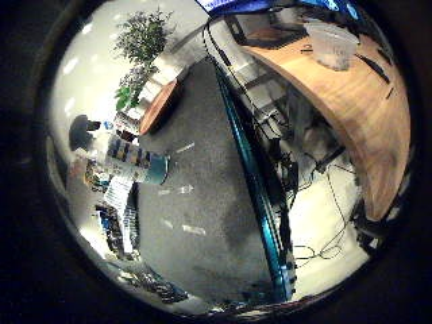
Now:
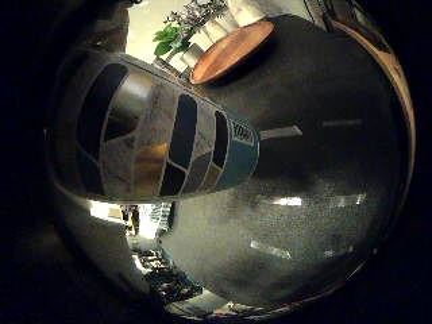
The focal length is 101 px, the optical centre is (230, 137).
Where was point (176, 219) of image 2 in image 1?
[139, 224]
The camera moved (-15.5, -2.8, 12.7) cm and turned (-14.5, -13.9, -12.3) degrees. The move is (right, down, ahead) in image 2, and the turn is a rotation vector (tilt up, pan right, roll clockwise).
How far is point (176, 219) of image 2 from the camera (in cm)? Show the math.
In image 1: (139, 224)
Lens distortion: too large to triangulate
Estimated depth ~ 16.5 cm
